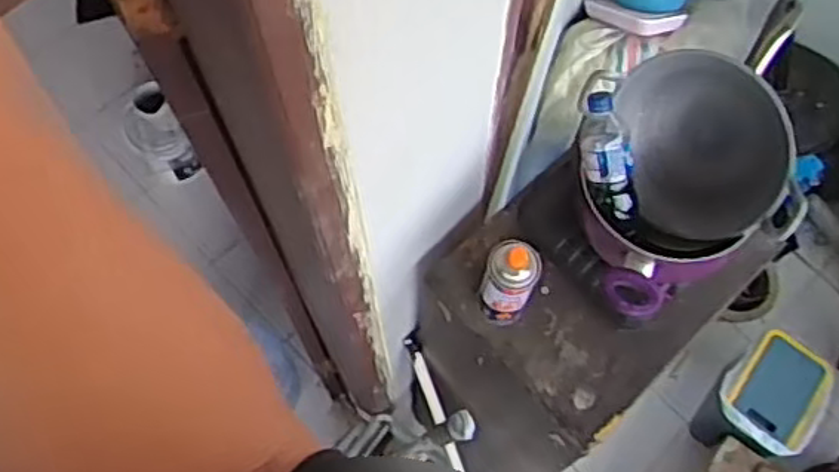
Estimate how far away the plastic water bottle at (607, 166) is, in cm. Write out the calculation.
Opposite edges: (604, 90), (619, 225)
Physical size ≈ 18.3 cm
Size in the image = √((619 - 604)² + (225 - 90)²) = 136 px
Focal length ≈ 890 px
Distance from the camera = focal length × physical size / size in the image = 890 × 18.3 / 136 = 119.8 cm
